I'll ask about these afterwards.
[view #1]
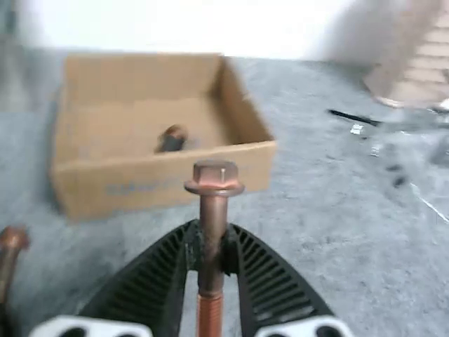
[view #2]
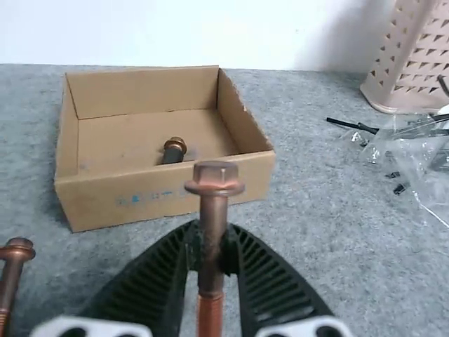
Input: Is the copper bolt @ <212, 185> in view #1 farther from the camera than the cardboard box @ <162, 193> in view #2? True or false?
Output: false
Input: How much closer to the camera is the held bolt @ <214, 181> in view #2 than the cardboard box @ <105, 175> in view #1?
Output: 0.091 m
